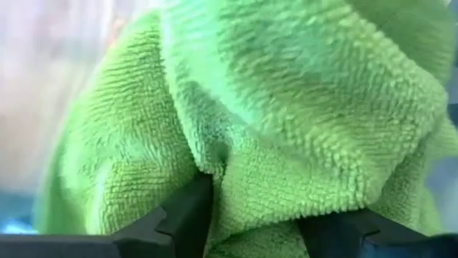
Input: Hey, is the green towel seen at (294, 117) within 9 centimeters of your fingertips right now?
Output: Yes
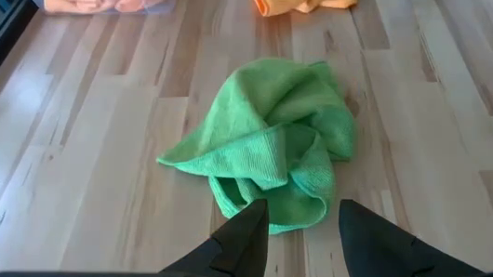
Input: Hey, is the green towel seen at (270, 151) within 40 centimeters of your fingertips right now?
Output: Yes
